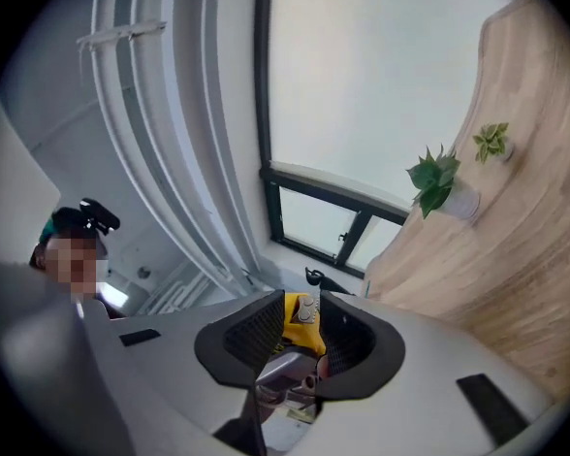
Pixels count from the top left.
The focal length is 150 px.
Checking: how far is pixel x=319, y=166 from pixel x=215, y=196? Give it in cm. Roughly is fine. 86
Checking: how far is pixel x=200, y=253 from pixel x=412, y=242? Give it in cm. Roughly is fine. 142
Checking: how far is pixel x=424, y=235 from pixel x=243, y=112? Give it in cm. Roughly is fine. 111
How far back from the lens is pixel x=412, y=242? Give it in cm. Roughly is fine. 44
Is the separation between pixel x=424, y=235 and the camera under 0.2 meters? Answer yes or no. no
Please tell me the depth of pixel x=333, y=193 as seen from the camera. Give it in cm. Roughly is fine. 96
